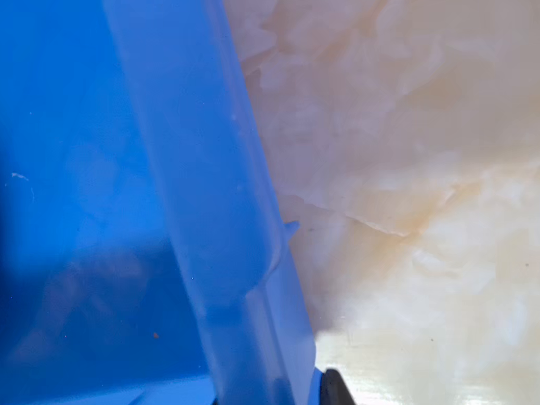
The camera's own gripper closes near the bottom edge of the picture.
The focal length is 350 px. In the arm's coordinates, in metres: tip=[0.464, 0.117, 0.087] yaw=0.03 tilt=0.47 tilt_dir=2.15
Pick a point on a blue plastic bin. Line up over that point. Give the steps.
Blue plastic bin: pixel (44, 26)
Where the gripper would land: (279, 392)
Gap right in the image ≈ -0.132 m
Gap up in the image ≈ 0.121 m
Image right, in the arm's axes = (cos(yaw), sin(yaw)) = (cos(0.03), sin(0.03)) = (1.000, 0.030)
Image up, in the arm's axes = (-sin(yaw), cos(yaw)) = (-0.030, 1.000)
Move = gap right · image right + gap up · image up = -0.132 · (1.000, 0.030) + 0.121 · (-0.030, 1.000) = (-0.136, 0.117) m
Goal = tip + move = (0.464, 0.117) + (-0.136, 0.117) = (0.328, 0.234) m
Distance to move = √((-0.136)² + 0.117²) = 0.179 m
Lined up already (within 0.02 m)? 0.179 ≥ 0.02, so no
